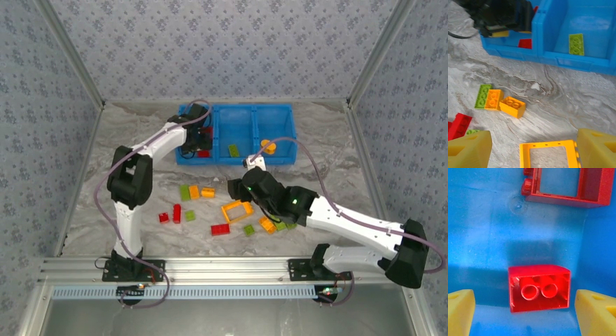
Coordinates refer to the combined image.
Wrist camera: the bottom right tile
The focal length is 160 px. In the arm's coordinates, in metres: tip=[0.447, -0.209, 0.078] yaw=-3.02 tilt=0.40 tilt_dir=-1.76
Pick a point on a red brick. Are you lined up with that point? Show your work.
Red brick: at (539, 288)
Going straight down, the gripper lands at: (520, 282)
Error right in the image ≈ 0.016 m
Error up in the image ≈ -0.006 m
Image right, in the arm's axes = (cos(yaw), sin(yaw)) = (cos(-3.02), sin(-3.02)) = (-0.993, -0.121)
Image up, in the arm's axes = (-sin(yaw), cos(yaw)) = (0.121, -0.993)
Move = error right × image right + error up × image up = 0.016 × (-0.993, -0.121) + (-0.006) × (0.121, -0.993) = (-0.017, 0.004) m
Target = tip + move = (0.447, -0.209) + (-0.017, 0.004) = (0.430, -0.205) m
Distance to move = √((-0.017)² + 0.004²) = 0.017 m
Lined up (within 0.02 m)? 0.017 < 0.02, so yes
